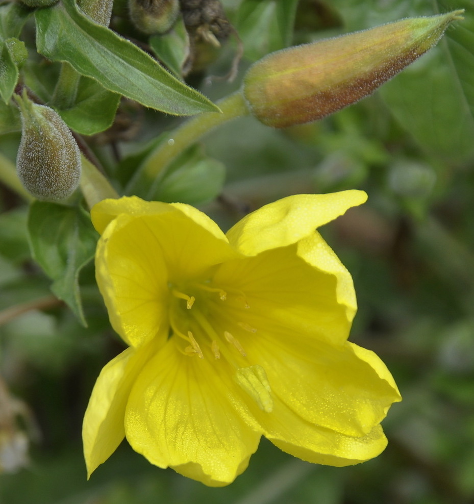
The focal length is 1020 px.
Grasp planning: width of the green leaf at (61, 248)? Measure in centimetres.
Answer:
0.9 cm
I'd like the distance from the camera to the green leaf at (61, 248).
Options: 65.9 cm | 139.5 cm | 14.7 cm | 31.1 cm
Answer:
14.7 cm
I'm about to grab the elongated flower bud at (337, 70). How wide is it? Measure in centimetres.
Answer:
0.9 cm
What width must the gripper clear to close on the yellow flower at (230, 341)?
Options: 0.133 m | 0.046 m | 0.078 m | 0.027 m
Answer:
0.046 m
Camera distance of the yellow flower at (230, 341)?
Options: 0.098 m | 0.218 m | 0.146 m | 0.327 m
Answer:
0.146 m
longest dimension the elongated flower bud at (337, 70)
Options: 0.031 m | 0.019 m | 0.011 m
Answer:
0.031 m
